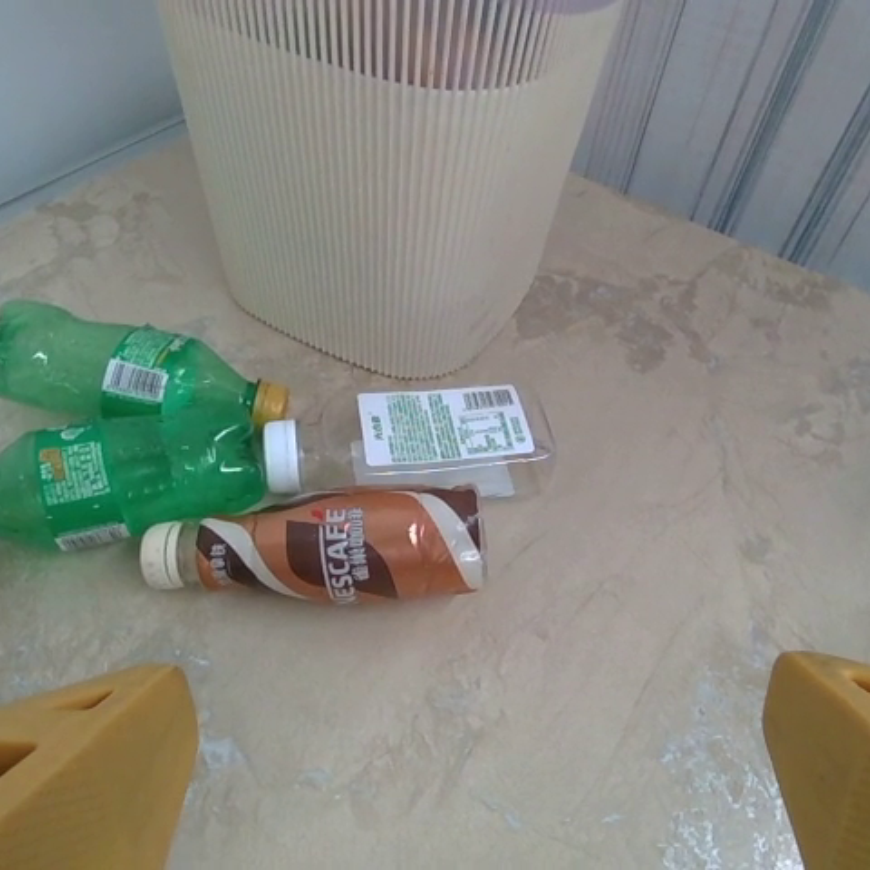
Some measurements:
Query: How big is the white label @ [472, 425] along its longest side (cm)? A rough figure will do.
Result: Looks like 9 cm.
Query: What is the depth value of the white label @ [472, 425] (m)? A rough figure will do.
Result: Roughly 0.40 m from the viewpoint.
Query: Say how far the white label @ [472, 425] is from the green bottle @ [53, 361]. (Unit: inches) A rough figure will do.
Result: Straight line: 9 in.
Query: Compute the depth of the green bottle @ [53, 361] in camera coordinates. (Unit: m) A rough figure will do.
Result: It's about 0.37 m away.
